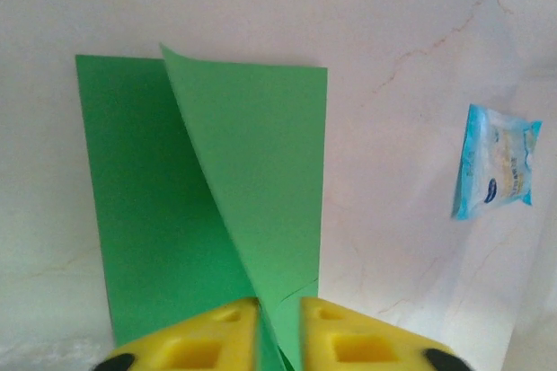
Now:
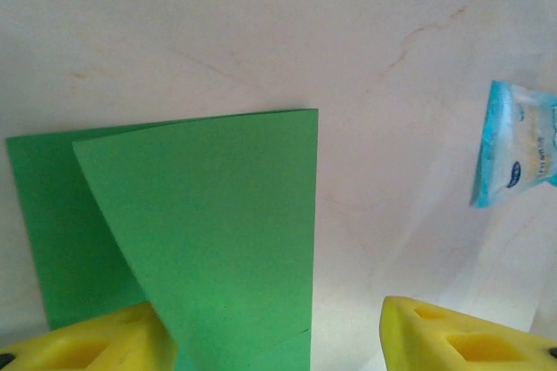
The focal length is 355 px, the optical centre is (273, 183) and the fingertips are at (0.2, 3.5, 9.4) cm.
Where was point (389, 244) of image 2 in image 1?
[378, 248]
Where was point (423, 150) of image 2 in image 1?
[410, 163]
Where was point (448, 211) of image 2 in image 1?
[431, 221]
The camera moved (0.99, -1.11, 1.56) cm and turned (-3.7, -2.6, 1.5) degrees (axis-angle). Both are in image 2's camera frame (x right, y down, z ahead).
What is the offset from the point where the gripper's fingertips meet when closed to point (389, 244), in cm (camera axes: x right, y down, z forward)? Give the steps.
In image 1: (378, 248)
Lens distortion: small
Corrected for the turn = (378, 248) rotated by (3.7, 2.6, -1.5) degrees = (396, 222)
Shift in y = 222 - 244 = -22 px
Pixels from centre = 222 - 183 = 39 px
Depth = (focal length * move down - pixels from centre * move ahead) / shift = (355 * (-1.11) - 39 * 1.56) / (-22) = (-394.05 - 60.84) / (-22) = -454.89 / (-22) = 20.7 cm
Right of the camera = (x - centre x) * depth / focal length = (389 - 273) * 20.7 / 355 = 6.8 cm
Down from the camera = (y - centre y) * depth / focal length = (244 - 183) * 20.7 / 355 = 3.6 cm
Offset = (right, down, depth) - fingertips = (6.8, 3.6, 20.7) - (0.2, 3.5, 9.4) = (6.6, 0.1, 11.3) cm
Would closing now pinch that exact spot? no
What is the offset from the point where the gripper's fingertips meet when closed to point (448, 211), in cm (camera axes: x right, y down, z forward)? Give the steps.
In image 1: (431, 221)
Lens distortion: small
Corrected for the turn = (431, 221) rotated by (3.7, 2.6, -1.5) degrees = (451, 194)
Shift in y = 194 - 211 = -17 px
Pixels from centre = 194 - 183 = 11 px
Depth = (focal length * move down - pixels from centre * move ahead) / shift = (355 * (-1.11) - 11 * 1.56) / (-17) = (-394.05 - 17.16) / (-17) = -411.21 / (-17) = 24.2 cm
Right of the camera ~ 12.1 cm
Down from the camera ~ 1.9 cm
Offset = (right, down, depth) - fingertips = (12.1, 1.9, 24.2) - (0.2, 3.5, 9.4) = (11.9, -1.6, 14.8) cm
Would closing now pinch that exact spot? no
